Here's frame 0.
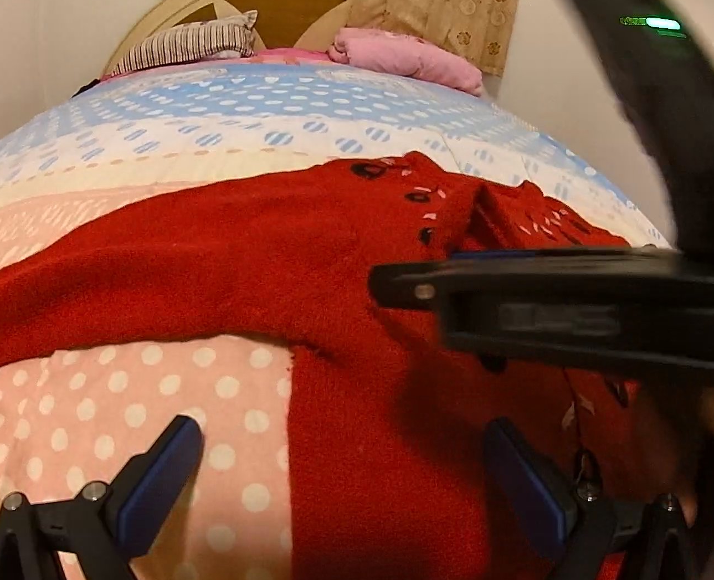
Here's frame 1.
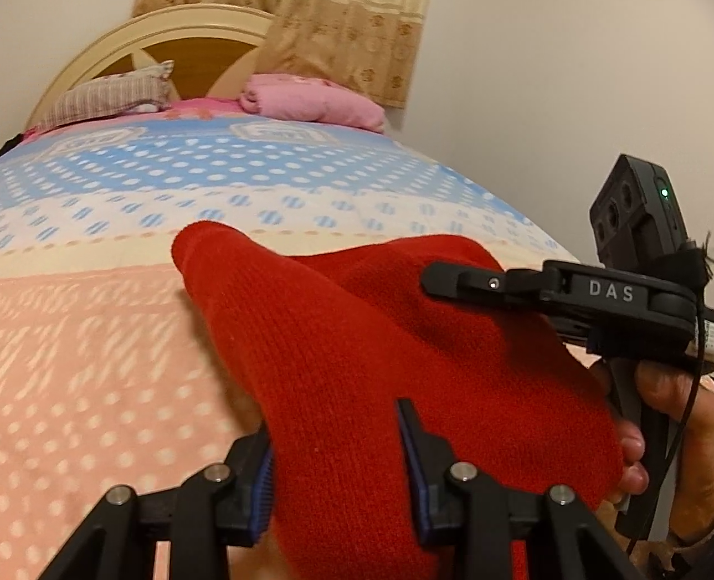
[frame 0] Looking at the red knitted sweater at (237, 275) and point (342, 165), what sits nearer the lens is the red knitted sweater at (237, 275).
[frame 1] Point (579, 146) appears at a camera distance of 1197 millimetres.
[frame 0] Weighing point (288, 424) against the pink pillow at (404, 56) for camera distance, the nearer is point (288, 424).
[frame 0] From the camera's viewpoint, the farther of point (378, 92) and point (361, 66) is point (361, 66).
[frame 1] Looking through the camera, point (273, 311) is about 123 millimetres away.
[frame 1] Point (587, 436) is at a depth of 119 millimetres.
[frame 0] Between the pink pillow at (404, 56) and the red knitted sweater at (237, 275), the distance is 1217 millimetres.
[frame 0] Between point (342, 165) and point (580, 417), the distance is 257 millimetres.
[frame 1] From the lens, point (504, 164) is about 1627 millimetres away.
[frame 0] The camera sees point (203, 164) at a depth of 270 millimetres.
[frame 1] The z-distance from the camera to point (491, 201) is 789 millimetres.
